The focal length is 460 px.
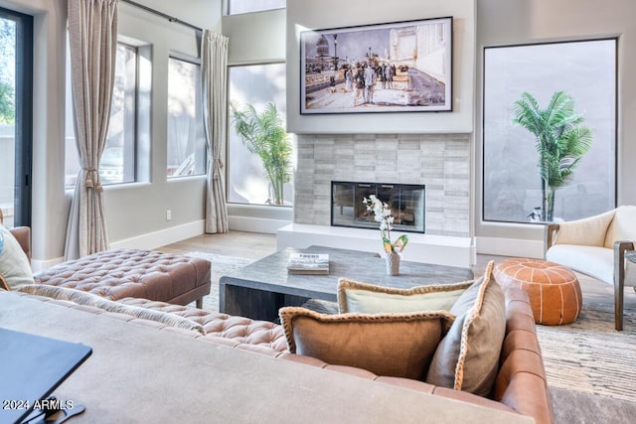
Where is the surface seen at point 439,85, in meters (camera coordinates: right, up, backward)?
(1.29, 1.34, -4.85)

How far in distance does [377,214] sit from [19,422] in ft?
8.06

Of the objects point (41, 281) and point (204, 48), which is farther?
point (204, 48)

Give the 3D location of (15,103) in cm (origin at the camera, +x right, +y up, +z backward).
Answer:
(-275, 99, -415)

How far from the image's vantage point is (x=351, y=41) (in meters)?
5.20

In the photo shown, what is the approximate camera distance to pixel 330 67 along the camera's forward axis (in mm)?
5328

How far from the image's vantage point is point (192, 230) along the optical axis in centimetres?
636

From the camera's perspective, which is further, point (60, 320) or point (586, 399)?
point (586, 399)

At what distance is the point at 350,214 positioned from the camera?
5617 mm

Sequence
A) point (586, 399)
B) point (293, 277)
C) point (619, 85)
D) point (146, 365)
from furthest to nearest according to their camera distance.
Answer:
point (619, 85)
point (293, 277)
point (586, 399)
point (146, 365)

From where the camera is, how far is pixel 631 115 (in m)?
4.87

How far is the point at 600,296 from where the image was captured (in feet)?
12.8

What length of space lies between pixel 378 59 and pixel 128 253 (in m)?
3.39

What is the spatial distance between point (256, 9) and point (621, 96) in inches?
187

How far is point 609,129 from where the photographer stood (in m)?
5.09

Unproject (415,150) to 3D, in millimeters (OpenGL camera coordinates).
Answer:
(1113, 701, -5184)

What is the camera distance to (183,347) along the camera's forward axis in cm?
112

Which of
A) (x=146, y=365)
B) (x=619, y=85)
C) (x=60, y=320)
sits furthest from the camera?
(x=619, y=85)

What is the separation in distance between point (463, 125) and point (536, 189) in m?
1.39

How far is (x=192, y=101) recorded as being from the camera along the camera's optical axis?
6.39 metres

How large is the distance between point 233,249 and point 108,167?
1701 mm

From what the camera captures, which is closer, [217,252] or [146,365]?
[146,365]

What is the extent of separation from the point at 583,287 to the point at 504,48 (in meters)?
2.91
